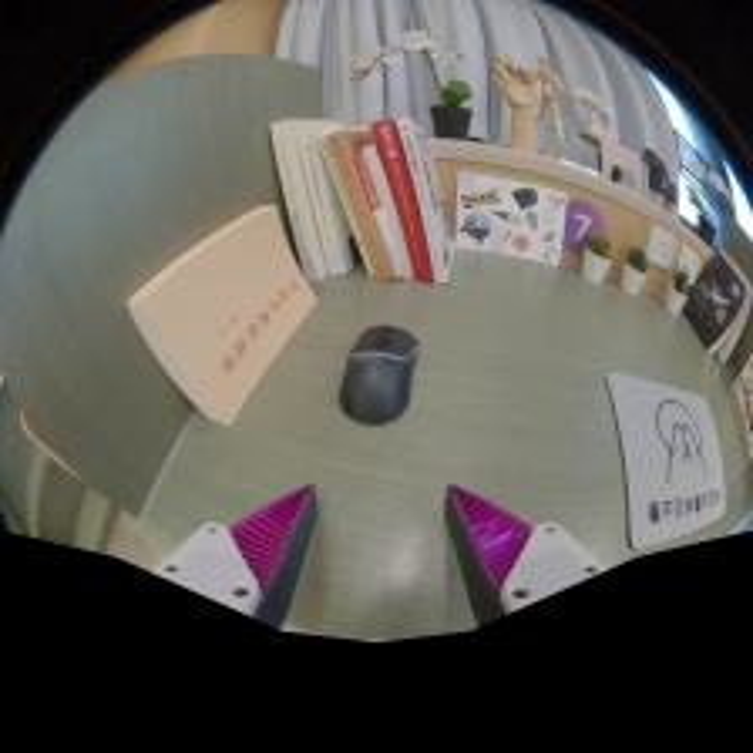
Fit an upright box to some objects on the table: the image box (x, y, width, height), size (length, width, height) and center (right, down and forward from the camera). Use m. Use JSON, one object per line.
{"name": "black computer mouse", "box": [340, 326, 77, 98], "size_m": [0.091, 0.056, 0.038], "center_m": [0.005, -0.003, 0.260]}

